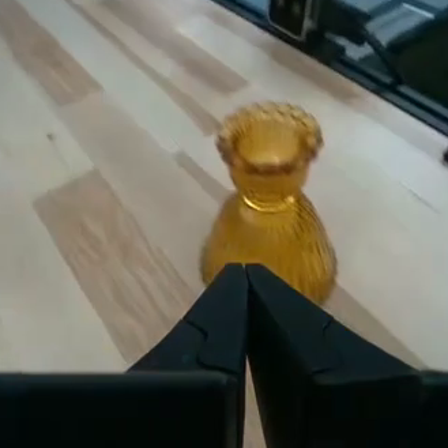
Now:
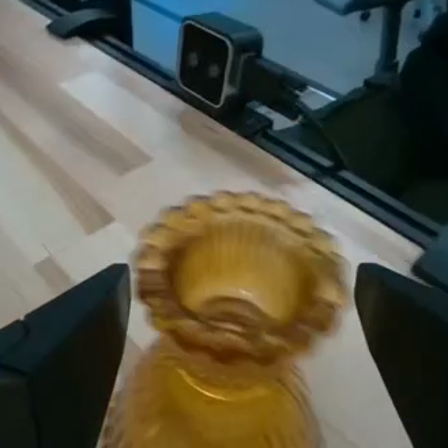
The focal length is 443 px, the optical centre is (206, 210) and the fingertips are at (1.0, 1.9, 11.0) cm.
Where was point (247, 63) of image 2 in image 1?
[323, 1]
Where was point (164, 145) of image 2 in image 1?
[257, 71]
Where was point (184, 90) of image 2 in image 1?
[272, 26]
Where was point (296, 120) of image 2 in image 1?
[363, 45]
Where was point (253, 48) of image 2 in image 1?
out of view
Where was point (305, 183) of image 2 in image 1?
[368, 96]
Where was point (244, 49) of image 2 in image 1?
out of view
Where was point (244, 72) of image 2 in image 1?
[321, 9]
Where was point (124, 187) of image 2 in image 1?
[229, 104]
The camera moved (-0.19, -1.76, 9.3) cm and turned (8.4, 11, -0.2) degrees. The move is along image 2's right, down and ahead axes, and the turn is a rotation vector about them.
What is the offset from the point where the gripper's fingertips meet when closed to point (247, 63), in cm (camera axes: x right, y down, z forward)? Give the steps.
Match in image 1: (323, 1)
Lens distortion: small, but the shift is too small to rely on once the turn is undone
Depth by eye ≈ 25.9 cm
Right of the camera = (x - centre x) × depth / focal length = (247 - 206) × 25.9 / 443 = 2.4 cm
Down from the camera = (y - centre y) × depth / focal length = (63 - 210) × 25.9 / 443 = -8.6 cm
From the fingertips = (right, down, depth) - fingertips = (2.4, -8.6, 25.9) - (1.0, 1.9, 11.0) = (1.4, -10.5, 14.9) cm
Would the fingertips close on that exact spot? no
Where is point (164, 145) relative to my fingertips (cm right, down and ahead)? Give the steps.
Match in image 1: (257, 71)
Lens distortion: small
Without the rotation = (257, 71) rotated by (-8.4, -11, 0.2) degrees = (172, 140)
Parallax in x = 172 - 164 = 8 px, too small to triangulate
Depth by eye ≈ 26.6 cm
Right of the camera = (x - centre x) × depth / focal length = (164 - 206) × 26.6 / 443 = -2.5 cm
Down from the camera = (y - centre y) × depth / focal length = (145 - 210) × 26.6 / 443 = -3.9 cm
From the fingertips = (right, down, depth) - fingertips = (-2.5, -3.9, 26.6) - (1.0, 1.9, 11.0) = (-3.5, -5.8, 15.6) cm
Would the fingertips close on that exact spot? no
